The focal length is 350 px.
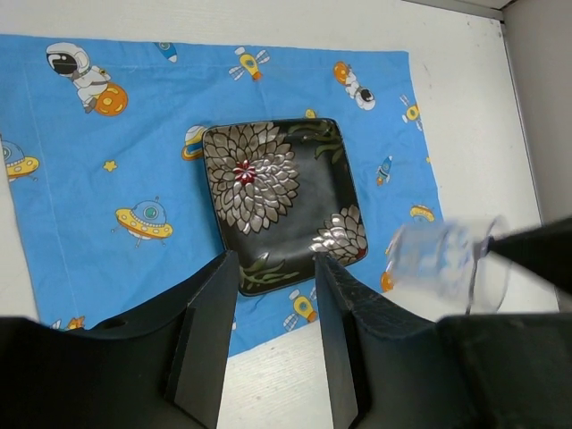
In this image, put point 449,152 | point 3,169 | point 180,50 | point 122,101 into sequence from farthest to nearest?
point 449,152
point 180,50
point 122,101
point 3,169

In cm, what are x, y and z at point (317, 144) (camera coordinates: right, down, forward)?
(3.8, -9.8, 45.6)

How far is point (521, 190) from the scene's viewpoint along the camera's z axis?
0.70 m

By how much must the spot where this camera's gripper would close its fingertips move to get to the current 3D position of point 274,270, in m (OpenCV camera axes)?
(-0.010, 0.043, 0.259)

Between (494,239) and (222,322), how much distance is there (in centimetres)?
30.6

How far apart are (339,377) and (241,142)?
0.35 metres

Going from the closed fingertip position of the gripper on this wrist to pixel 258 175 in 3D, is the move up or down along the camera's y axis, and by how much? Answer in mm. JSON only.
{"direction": "up", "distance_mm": 69}

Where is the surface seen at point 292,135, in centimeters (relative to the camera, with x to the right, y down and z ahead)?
(0.5, -10.5, 43.9)

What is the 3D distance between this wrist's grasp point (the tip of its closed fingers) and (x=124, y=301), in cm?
25.7

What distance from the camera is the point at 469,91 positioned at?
2.132ft

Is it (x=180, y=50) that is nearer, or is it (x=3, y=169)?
(x=3, y=169)

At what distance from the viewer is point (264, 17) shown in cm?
45.6

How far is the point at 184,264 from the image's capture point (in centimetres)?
37.2

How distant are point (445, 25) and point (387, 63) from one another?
19.0cm

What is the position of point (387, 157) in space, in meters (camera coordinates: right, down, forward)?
(0.150, -0.093, 0.529)

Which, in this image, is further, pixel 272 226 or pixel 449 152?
pixel 449 152

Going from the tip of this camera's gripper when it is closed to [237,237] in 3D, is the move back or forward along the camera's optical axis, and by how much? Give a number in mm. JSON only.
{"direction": "forward", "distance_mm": 243}

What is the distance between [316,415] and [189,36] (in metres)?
0.48

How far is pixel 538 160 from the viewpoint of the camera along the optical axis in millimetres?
754

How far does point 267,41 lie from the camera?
0.45 metres

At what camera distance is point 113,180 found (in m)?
0.35

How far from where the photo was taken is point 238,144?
0.40 metres

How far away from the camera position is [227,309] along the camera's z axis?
0.12 metres

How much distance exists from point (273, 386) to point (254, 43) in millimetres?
424

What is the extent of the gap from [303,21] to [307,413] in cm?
51.7

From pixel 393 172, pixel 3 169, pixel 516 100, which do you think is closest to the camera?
pixel 3 169

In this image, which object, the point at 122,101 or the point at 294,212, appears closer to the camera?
the point at 122,101
